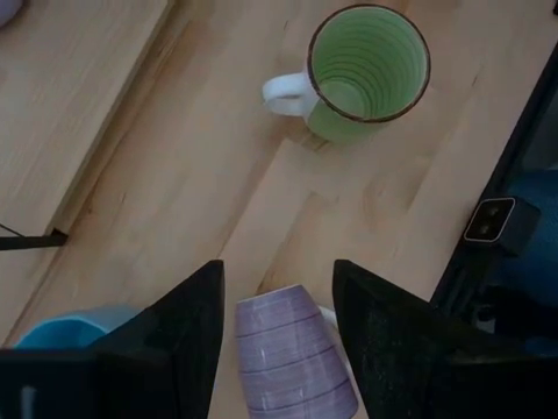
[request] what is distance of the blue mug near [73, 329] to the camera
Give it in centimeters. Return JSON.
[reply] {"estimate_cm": 27.8}
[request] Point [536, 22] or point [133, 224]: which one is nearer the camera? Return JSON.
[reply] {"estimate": "point [133, 224]"}
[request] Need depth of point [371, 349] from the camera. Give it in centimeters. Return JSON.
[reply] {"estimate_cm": 8.2}
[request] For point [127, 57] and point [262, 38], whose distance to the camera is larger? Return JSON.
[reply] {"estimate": "point [262, 38]"}
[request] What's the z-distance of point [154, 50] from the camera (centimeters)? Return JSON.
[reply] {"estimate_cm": 36.2}
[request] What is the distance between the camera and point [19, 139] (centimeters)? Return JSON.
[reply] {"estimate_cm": 30.1}
